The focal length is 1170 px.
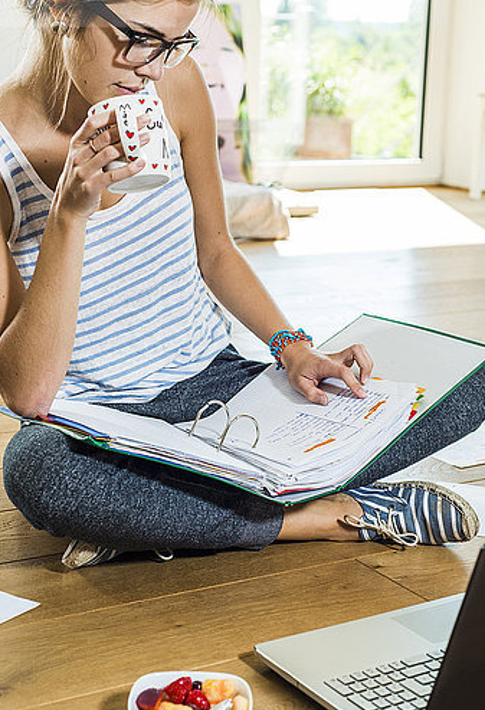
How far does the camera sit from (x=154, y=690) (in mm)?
1040

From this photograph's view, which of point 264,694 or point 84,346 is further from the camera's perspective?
point 84,346

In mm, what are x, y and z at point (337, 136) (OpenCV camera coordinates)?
(425, -979, 5221)

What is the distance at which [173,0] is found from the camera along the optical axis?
49.5 inches

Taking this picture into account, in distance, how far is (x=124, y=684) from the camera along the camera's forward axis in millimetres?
1169

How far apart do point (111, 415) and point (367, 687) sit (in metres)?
0.47

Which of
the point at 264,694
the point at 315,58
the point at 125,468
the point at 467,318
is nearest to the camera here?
the point at 264,694

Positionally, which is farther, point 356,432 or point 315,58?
point 315,58

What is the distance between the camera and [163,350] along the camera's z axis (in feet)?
5.01

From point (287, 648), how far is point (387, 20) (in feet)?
14.7

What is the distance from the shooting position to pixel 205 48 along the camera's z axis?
14.5 ft

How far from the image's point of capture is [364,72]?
523 centimetres

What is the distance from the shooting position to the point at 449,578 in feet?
4.70

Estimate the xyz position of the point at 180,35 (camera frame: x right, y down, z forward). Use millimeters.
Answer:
(-67, -348, 1274)

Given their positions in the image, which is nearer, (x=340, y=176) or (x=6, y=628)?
(x=6, y=628)

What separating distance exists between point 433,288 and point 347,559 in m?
1.86

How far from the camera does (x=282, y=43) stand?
196 inches

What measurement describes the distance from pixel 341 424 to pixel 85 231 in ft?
1.26

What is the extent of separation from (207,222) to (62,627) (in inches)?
23.8

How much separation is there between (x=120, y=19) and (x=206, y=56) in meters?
3.28

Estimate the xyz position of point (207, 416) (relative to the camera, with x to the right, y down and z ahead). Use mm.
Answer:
(-45, 81, 1520)

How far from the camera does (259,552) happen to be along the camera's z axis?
151 centimetres

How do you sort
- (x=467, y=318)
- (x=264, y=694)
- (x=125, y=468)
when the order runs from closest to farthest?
(x=264, y=694), (x=125, y=468), (x=467, y=318)
